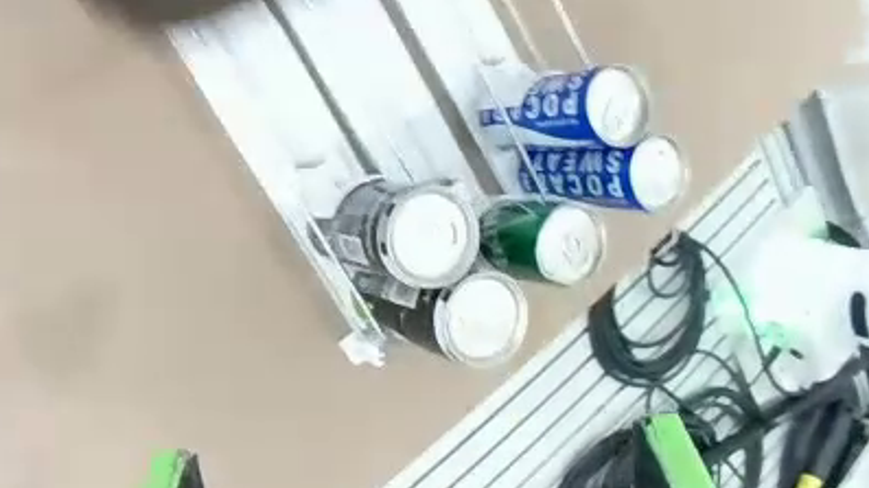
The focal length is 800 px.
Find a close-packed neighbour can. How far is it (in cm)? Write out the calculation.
Position in the image: (598, 106)
Edge pixels: (564, 73), (564, 141)
Size in the image = 141 - 73 = 68 px
Actual size ≈ 4.3 cm
Distance from the camera = focal length · actual size / size in the image = 800 · 4.3 / 68 = 50.6 cm
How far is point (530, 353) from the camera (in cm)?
62.1
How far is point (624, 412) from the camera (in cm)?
86.5
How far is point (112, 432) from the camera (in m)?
0.477
